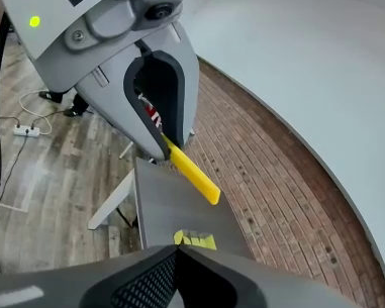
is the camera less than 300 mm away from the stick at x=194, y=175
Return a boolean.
True

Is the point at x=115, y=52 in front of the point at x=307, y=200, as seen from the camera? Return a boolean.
True

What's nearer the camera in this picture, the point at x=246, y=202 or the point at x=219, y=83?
The point at x=246, y=202

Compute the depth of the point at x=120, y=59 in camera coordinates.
86 mm

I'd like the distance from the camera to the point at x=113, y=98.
91 mm

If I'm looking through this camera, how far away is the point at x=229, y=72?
1495 mm

